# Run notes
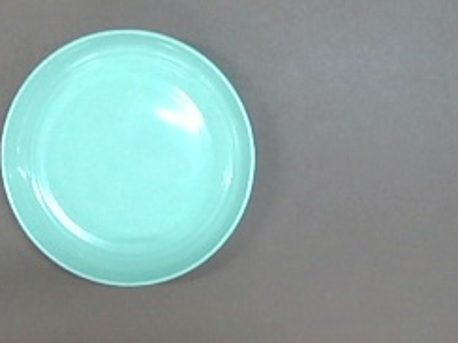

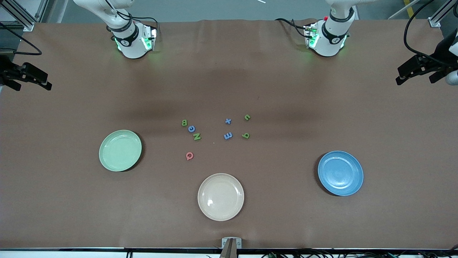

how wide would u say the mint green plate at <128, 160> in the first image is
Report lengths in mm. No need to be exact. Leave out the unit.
199
